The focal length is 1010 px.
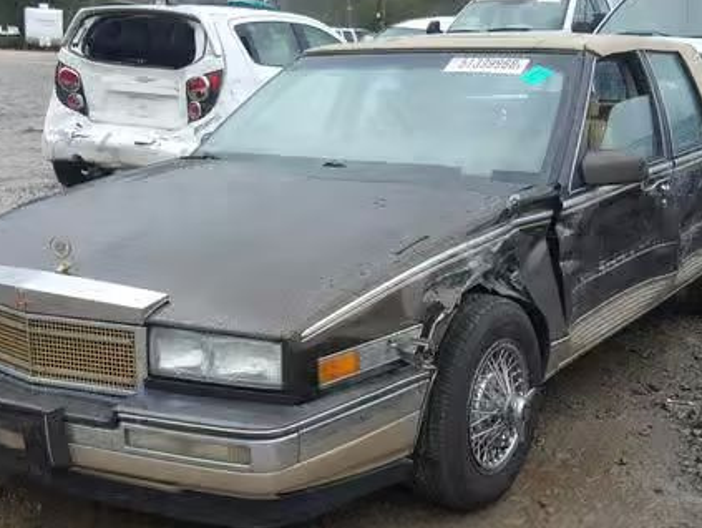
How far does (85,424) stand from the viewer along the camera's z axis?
112 inches

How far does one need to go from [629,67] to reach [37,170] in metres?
7.38

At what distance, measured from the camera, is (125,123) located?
7959mm

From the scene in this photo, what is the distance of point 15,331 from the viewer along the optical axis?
302 centimetres

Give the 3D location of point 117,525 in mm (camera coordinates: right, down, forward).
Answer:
(-778, 870, 3344)

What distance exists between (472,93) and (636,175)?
75 cm

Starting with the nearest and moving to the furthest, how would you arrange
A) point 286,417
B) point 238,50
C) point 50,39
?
point 286,417 < point 238,50 < point 50,39

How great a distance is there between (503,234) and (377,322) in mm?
762

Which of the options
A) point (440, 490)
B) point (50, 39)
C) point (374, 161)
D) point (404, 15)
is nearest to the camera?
point (440, 490)

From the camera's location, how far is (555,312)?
379 cm

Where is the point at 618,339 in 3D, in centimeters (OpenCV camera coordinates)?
(143, 40, 551)

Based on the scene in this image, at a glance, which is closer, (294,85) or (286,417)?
(286,417)

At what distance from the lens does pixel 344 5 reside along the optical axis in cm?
3149

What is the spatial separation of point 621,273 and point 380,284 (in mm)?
1707

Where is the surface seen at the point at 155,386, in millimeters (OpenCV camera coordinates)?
(-558, 348, 2870)

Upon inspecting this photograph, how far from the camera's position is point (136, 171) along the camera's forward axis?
14.1 ft

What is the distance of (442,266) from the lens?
10.5 feet

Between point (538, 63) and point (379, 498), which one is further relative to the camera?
point (538, 63)

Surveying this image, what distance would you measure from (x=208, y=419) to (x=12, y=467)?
70 centimetres

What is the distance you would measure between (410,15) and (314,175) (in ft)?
126

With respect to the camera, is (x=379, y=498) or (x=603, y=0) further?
(x=603, y=0)

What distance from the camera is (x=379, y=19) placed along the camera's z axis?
2930 cm

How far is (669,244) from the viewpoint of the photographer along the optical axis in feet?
15.5
